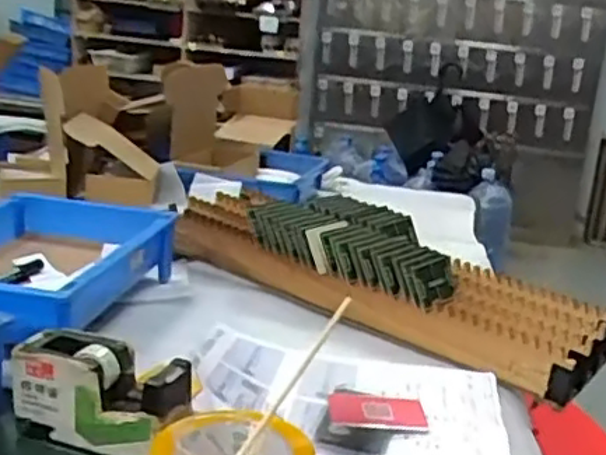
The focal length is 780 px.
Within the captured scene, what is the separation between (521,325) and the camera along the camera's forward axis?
2.603ft

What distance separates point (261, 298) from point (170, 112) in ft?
1.736

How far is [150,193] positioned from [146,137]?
0.129 m

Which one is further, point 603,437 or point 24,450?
point 603,437

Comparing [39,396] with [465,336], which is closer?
[39,396]

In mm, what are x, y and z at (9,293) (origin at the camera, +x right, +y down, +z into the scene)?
(-255, 57, 694)

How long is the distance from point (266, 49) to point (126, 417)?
246.3cm

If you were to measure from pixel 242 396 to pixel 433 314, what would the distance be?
0.251 metres

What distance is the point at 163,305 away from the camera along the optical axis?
889mm

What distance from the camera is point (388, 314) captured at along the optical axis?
0.843m

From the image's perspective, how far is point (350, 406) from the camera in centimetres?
68.6

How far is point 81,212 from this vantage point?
0.956 metres

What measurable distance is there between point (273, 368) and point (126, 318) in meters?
0.183

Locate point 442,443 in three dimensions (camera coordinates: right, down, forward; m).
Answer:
(0.119, 0.184, 0.659)

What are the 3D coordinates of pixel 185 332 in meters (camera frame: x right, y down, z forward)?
(-0.128, 0.114, 0.859)

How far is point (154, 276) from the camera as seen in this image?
948mm

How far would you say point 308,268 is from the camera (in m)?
0.889

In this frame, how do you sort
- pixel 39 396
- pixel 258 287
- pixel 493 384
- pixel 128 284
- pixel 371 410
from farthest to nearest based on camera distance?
pixel 258 287 → pixel 128 284 → pixel 493 384 → pixel 371 410 → pixel 39 396

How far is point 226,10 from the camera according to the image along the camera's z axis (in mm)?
2613

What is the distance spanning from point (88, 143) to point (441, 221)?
581 mm

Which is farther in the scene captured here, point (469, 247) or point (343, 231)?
point (469, 247)

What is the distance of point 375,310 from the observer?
2.772ft

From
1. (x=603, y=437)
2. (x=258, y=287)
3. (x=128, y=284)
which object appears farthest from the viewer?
(x=603, y=437)
